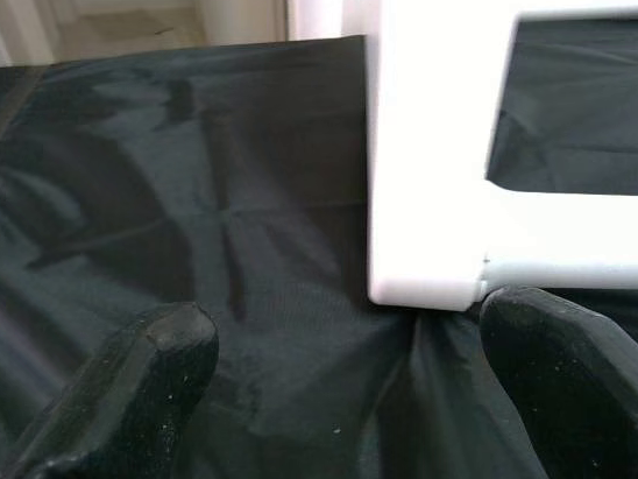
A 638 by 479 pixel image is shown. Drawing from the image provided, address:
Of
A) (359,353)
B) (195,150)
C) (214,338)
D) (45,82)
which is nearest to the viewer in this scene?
(214,338)

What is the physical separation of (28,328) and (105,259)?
3.7 cm

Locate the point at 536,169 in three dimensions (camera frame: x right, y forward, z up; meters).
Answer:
(0.100, 0.219, 0.032)

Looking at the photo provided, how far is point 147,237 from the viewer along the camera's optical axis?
0.195 metres

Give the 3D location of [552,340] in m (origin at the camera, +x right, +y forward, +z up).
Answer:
(0.038, 0.077, -0.017)

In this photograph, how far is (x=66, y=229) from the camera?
0.668 feet

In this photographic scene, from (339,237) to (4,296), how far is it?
5.05 inches

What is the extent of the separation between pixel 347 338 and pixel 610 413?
0.298 ft

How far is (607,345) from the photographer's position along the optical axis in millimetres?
70

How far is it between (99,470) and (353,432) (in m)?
0.080

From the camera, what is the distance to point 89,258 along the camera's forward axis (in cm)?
18.5

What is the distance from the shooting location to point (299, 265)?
0.176 meters

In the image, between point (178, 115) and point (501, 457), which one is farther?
point (178, 115)

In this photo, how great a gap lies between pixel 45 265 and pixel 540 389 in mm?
180

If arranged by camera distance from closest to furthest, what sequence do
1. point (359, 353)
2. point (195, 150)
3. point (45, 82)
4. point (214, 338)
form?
point (214, 338) → point (359, 353) → point (195, 150) → point (45, 82)

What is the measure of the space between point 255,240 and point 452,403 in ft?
0.318

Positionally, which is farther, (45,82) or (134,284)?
(45,82)

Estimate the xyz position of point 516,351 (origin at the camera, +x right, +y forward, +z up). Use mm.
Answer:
(37, 88, -21)

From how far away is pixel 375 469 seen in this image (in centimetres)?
11.8

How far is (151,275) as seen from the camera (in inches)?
6.86

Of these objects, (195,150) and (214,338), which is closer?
(214,338)

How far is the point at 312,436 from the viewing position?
124 millimetres

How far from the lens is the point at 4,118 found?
0.311m
